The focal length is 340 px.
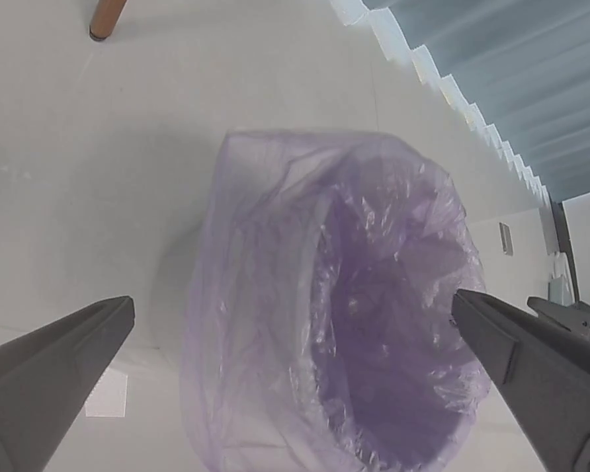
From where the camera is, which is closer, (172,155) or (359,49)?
(172,155)

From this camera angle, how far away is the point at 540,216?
1.837 meters

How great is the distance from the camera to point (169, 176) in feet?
1.212

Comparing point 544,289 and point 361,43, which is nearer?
point 361,43

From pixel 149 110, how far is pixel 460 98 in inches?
46.40

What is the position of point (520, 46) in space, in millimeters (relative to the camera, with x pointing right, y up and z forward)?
(709, 529, 824)

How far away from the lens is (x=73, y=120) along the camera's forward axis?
297mm

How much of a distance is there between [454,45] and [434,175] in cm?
89.1

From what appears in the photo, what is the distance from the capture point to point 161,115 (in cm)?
36.6

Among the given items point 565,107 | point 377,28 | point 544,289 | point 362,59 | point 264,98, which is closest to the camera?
point 264,98

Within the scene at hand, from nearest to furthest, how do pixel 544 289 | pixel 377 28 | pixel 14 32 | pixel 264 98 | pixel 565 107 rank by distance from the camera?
pixel 14 32 < pixel 264 98 < pixel 377 28 < pixel 565 107 < pixel 544 289

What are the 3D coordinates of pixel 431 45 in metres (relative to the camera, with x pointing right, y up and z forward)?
(0.443, 0.572, 0.921)

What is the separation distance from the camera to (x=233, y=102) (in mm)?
441

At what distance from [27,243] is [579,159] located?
7.388ft

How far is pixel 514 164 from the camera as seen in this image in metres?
1.565

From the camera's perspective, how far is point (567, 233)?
7.152ft

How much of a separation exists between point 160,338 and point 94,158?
0.638ft

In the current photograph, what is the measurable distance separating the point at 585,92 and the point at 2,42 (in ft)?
5.378

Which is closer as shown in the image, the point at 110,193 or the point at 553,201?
the point at 110,193

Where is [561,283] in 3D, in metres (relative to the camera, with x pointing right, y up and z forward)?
(1.434, -0.345, 1.648)

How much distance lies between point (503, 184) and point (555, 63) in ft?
1.860

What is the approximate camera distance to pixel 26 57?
25.8 centimetres

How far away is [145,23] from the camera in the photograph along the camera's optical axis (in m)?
0.354
